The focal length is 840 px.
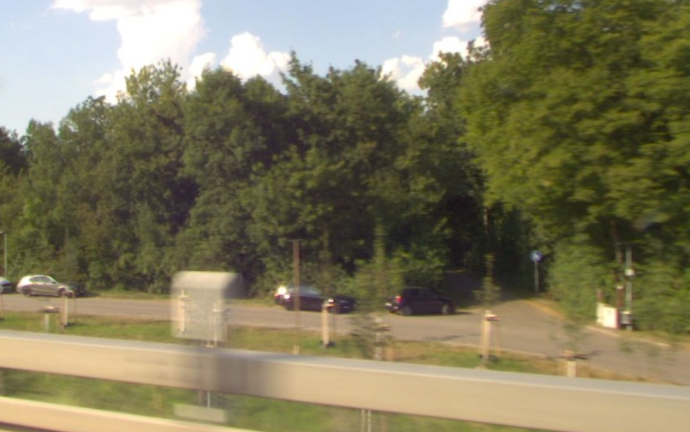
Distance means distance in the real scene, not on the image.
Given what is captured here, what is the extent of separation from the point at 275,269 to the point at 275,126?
8.59 metres

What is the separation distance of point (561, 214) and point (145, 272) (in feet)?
83.7

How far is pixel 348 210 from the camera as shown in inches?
2220

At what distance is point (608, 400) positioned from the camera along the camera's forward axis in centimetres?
2652

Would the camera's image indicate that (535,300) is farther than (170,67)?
No

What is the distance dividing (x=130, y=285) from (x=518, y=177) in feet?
85.2

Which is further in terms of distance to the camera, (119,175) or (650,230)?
(119,175)

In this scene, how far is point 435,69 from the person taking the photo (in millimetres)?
80416

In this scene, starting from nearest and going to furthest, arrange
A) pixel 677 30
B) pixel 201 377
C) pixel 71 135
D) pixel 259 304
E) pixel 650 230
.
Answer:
pixel 201 377
pixel 677 30
pixel 650 230
pixel 259 304
pixel 71 135

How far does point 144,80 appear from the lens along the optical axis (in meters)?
75.0

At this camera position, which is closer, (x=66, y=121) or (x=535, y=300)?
(x=535, y=300)

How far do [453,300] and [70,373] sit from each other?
3194 cm

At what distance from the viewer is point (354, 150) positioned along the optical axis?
174 ft

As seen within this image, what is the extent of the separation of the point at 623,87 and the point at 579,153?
5.04 metres

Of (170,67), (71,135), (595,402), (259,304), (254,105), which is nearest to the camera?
(595,402)

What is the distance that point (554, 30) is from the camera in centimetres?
4206

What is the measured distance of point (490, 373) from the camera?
34031 millimetres

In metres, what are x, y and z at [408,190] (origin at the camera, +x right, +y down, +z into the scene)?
(3.72, -1.51, 53.77)

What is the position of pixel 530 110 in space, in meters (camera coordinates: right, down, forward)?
(8.35, -4.72, 41.42)

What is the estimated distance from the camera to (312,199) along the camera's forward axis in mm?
49972

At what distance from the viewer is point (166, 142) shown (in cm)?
5263

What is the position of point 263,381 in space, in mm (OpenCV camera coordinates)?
(-2679, 5154, 27152)

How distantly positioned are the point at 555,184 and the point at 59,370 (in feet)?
75.8
